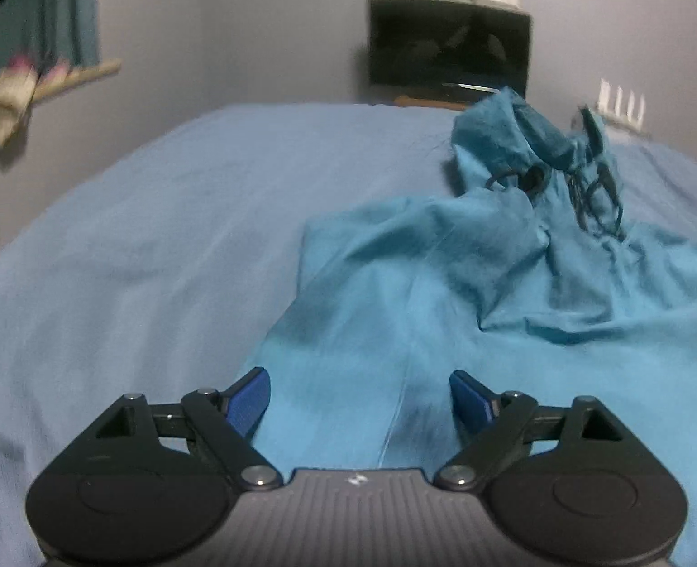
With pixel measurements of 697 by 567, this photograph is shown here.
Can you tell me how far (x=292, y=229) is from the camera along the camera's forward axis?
0.325 meters

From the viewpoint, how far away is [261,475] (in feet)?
0.198

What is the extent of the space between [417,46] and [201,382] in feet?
6.154

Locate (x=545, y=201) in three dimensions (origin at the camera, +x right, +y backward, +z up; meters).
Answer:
(0.219, -0.326, 0.095)

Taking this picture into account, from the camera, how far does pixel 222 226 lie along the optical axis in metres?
0.332

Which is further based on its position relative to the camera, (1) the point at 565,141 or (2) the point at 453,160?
(2) the point at 453,160

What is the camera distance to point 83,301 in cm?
22.3

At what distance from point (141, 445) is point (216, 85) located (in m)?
2.675

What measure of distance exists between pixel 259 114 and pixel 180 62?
5.488 ft

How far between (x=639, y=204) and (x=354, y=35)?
1.915m

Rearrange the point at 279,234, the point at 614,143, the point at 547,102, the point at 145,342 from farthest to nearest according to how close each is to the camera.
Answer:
1. the point at 547,102
2. the point at 614,143
3. the point at 279,234
4. the point at 145,342

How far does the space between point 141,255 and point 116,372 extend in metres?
0.137

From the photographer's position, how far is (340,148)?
50.7cm

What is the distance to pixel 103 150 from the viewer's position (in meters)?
1.361

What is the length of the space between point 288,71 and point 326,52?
292mm

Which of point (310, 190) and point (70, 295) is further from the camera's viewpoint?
point (310, 190)

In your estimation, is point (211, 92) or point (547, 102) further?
point (211, 92)

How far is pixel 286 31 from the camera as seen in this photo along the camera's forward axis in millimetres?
1723

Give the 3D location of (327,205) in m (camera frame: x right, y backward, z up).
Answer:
(-0.023, -0.358, 0.084)

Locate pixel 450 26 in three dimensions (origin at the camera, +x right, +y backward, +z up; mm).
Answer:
(511, -1323, 1346)

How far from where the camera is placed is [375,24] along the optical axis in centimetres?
141.6

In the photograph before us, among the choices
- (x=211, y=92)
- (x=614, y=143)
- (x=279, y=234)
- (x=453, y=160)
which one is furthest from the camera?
(x=211, y=92)

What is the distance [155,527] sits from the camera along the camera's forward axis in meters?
0.040
